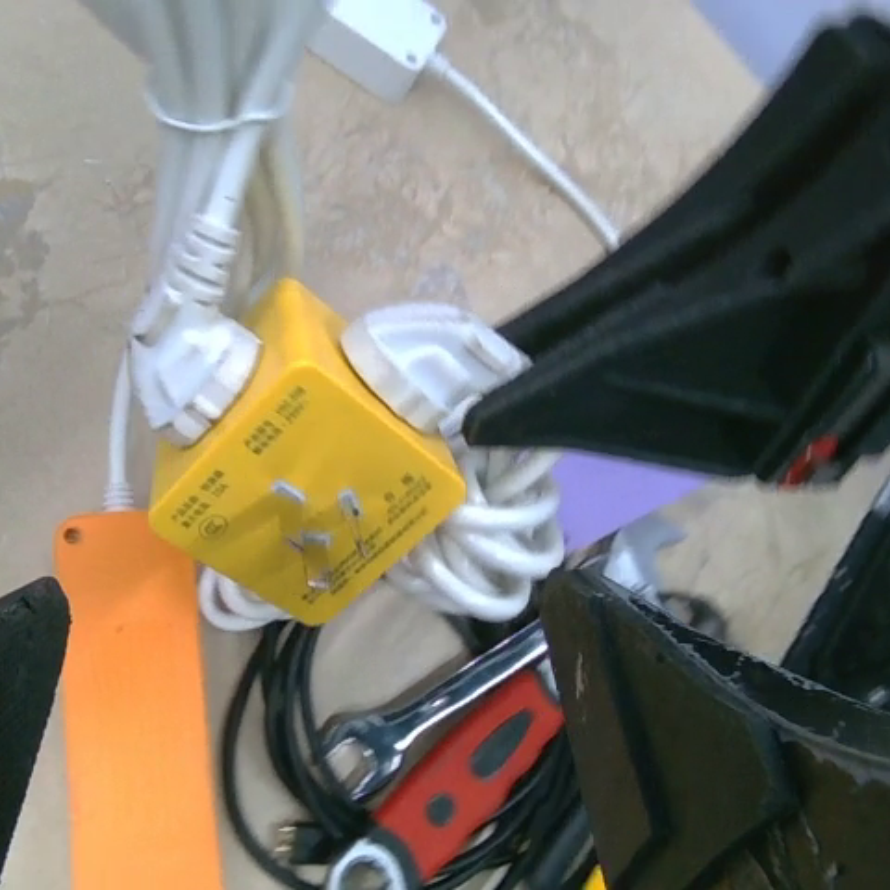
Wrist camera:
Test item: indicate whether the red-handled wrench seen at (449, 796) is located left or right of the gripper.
Right.
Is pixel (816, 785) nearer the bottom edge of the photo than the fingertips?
Yes.
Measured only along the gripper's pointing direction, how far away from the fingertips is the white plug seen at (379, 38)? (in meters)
0.363 meters.
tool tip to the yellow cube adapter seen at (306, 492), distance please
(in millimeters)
47 millimeters.
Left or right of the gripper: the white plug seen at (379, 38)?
Right.
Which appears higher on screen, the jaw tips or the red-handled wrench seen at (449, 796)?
The jaw tips.
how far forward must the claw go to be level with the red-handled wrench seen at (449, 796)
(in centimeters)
3.0 centimeters.
